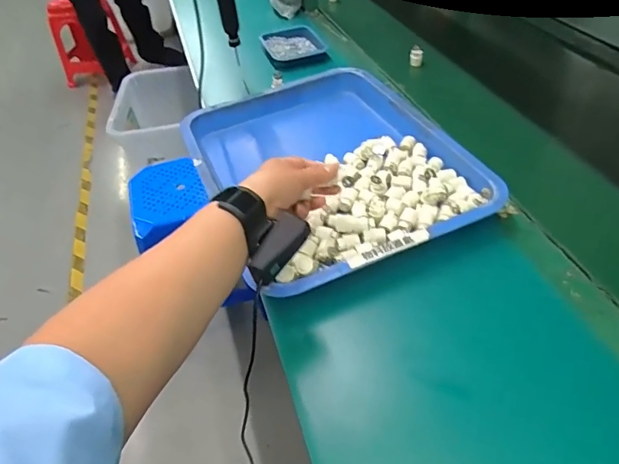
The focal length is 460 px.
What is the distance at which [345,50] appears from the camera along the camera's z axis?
98.2cm

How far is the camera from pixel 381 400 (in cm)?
49.8

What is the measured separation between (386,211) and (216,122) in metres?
0.355

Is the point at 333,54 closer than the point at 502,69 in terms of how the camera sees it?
Yes

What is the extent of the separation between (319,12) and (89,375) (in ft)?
3.581

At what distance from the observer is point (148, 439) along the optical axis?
115.4 centimetres

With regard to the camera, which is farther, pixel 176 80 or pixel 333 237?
pixel 176 80

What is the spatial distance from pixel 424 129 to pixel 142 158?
1.110 m

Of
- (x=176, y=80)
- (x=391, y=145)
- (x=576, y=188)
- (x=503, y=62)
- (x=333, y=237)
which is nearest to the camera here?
(x=333, y=237)

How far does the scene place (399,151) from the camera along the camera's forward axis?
66.6cm

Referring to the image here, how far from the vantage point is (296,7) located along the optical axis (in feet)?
3.734

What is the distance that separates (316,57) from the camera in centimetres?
95.5

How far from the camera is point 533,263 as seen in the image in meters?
0.526

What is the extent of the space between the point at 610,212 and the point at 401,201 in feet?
1.167

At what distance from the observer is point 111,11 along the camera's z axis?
7.789ft

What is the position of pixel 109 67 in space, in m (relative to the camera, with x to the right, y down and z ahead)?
(-1.092, -0.896, 2.504)

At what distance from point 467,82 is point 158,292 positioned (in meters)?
0.757

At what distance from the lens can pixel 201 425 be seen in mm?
1154

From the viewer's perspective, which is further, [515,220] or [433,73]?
[433,73]

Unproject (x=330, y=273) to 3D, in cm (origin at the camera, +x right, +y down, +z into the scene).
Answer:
(2.3, 4.5, 49.4)

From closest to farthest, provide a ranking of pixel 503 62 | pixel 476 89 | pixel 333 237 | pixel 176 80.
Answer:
pixel 333 237 < pixel 476 89 < pixel 503 62 < pixel 176 80

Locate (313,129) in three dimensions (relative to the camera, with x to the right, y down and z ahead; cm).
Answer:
(0.7, -18.1, 80.7)

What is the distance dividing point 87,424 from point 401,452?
327 millimetres
